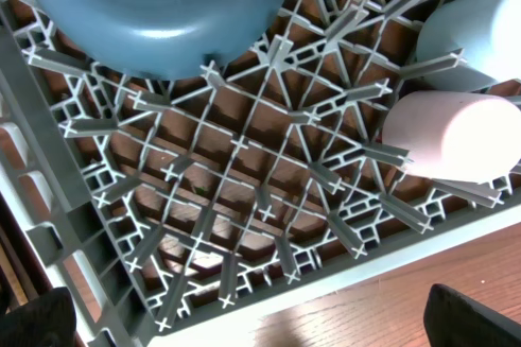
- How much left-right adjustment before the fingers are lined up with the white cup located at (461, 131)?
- 0.136 m to the right or so.
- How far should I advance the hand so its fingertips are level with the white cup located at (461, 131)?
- 0.148 m.
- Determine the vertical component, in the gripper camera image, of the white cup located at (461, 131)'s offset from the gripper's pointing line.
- 0.014 m up in the wrist view.
